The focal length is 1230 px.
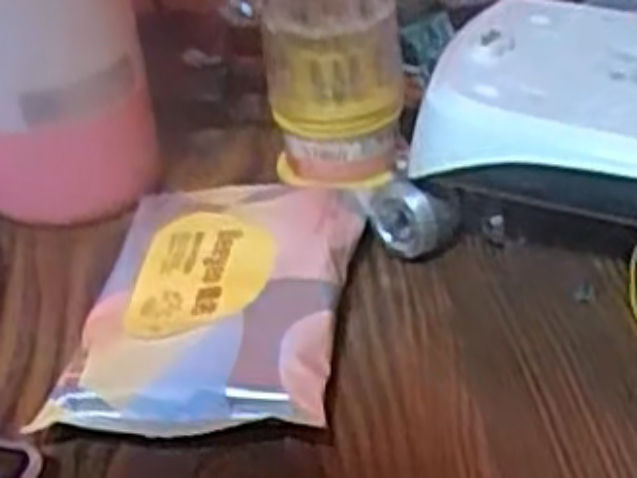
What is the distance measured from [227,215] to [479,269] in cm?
9.0

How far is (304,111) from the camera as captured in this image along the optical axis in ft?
1.470

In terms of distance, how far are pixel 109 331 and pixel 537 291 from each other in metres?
0.140

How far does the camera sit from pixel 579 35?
42.7cm

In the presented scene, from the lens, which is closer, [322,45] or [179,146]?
[322,45]

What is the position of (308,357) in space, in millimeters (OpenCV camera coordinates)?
(-3, 36, 374)

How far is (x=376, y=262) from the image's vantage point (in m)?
0.430

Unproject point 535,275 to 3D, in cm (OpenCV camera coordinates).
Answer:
(7.4, 1.2, 41.3)

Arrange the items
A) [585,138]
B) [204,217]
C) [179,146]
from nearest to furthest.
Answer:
[585,138]
[204,217]
[179,146]

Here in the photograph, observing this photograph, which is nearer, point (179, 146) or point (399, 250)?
point (399, 250)

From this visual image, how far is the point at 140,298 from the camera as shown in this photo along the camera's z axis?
41.2 cm

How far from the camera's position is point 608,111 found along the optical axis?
1.228 ft

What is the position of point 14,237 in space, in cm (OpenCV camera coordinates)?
(-11.8, 0.0, 49.5)

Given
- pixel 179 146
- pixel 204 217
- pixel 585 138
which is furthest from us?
pixel 179 146

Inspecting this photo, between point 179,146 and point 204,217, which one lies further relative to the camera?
point 179,146

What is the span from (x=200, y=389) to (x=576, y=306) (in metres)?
0.125

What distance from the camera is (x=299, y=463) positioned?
0.366m

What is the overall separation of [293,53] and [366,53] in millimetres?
38

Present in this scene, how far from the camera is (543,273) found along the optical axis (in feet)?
1.355

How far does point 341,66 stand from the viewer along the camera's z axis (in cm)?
44.2

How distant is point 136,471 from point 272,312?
63 millimetres

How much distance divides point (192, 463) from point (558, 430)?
111mm

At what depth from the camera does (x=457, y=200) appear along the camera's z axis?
0.418 metres
